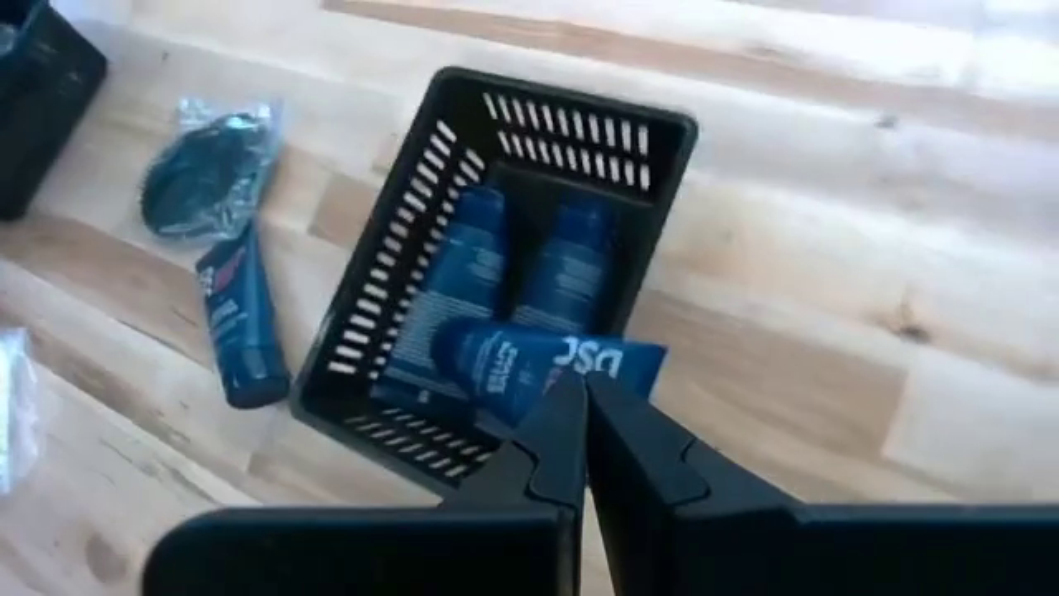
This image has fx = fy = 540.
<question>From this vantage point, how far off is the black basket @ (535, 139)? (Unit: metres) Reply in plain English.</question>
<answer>The z-distance from the camera to the black basket @ (535, 139) is 0.24 m.</answer>
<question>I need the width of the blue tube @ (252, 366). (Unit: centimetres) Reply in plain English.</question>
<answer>For the blue tube @ (252, 366), the width is 3 cm.</answer>
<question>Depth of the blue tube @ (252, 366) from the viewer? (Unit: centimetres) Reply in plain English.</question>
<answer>From the lens, the blue tube @ (252, 366) is about 25 cm away.</answer>
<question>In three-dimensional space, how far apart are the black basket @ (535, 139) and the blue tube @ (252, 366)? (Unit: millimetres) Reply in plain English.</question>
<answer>As the crow flies, the black basket @ (535, 139) to the blue tube @ (252, 366) is 169 mm.</answer>
